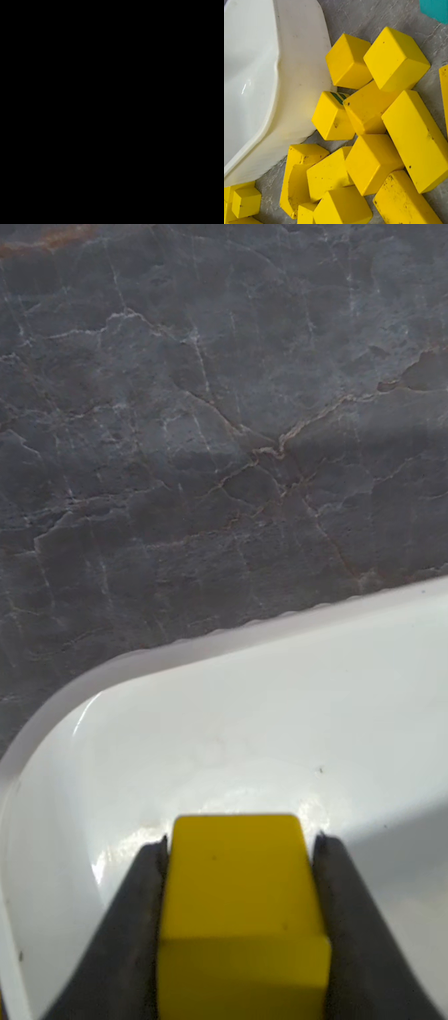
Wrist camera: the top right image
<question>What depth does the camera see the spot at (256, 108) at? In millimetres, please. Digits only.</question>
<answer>414</answer>
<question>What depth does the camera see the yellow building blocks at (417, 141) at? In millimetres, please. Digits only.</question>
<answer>169</answer>
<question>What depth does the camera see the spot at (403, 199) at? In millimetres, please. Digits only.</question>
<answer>177</answer>
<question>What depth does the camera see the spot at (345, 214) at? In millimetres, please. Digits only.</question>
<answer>211</answer>
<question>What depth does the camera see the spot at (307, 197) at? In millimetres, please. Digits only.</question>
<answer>279</answer>
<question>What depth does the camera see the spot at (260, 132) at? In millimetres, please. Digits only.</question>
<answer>235</answer>
